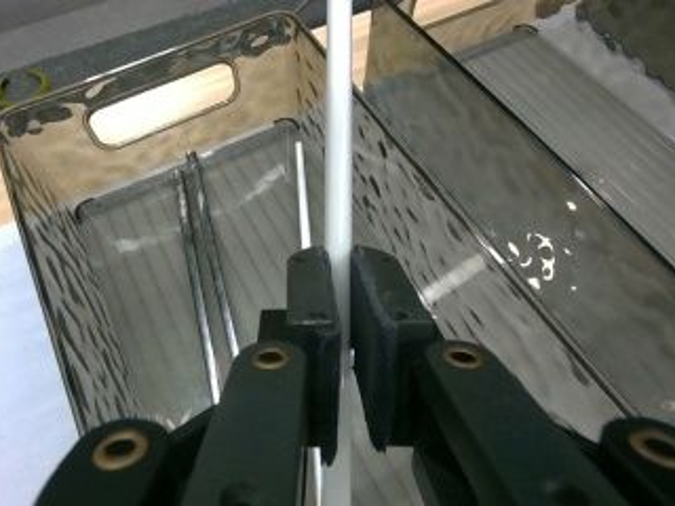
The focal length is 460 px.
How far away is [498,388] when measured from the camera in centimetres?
6.3

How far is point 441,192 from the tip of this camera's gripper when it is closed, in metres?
0.086

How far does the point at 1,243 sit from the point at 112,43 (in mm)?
1343

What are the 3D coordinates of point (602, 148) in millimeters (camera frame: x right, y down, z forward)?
(165, -65, 299)

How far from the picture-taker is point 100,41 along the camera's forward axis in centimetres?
133.5

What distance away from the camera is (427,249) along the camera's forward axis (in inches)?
8.39

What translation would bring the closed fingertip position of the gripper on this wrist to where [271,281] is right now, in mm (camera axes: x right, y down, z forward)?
(-36, 8, 128)

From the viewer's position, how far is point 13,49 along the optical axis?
1305 mm

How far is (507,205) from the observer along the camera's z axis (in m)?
0.234

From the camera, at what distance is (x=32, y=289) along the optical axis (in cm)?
23.5

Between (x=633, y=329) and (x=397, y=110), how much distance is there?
171 millimetres

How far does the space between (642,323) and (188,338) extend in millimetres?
200

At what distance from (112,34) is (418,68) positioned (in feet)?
4.740

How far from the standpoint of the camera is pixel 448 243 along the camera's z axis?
19.5 cm

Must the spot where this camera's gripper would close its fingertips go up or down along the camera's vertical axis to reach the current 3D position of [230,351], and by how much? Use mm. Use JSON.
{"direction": "down", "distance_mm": 41}

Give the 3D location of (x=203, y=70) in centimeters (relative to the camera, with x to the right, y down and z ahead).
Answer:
(-7.0, -9.5, 23.3)

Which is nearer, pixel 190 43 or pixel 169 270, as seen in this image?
pixel 190 43

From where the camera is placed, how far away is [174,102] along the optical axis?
10.13 inches

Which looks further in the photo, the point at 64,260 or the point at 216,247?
the point at 216,247

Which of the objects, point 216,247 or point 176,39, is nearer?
point 216,247

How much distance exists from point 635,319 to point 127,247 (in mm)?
246

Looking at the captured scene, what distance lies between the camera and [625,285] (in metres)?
0.191

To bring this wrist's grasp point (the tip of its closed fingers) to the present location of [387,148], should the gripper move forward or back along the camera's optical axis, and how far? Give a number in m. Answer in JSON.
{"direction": "forward", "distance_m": 0.090}

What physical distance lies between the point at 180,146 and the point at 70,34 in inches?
56.41

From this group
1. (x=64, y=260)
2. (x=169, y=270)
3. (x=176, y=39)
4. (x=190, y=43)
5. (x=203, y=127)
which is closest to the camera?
(x=64, y=260)

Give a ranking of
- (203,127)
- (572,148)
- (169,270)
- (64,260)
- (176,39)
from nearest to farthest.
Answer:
(64,260)
(169,270)
(203,127)
(572,148)
(176,39)

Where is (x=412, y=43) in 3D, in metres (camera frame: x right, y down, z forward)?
(0.039, -0.110, 0.242)
